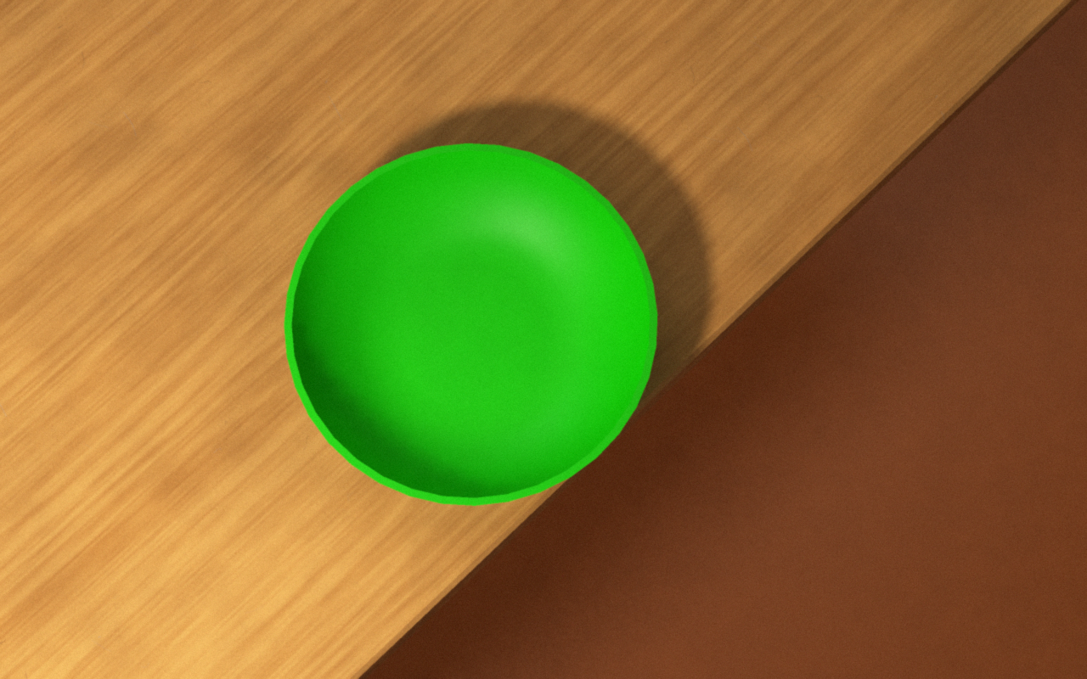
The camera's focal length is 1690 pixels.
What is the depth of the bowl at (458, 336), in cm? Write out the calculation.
True size ≈ 14.5 cm
Opposite edges: (341, 454), (601, 194)
Apparent size = sqrt((601 - 341)^2 + (454 - 194)^2) = 368 px
Depth = focal length * true size / apparent size = 1690 * 14.5 / 368 = 66.6 cm
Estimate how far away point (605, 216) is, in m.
0.673
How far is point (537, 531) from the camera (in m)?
1.504
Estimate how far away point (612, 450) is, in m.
1.521
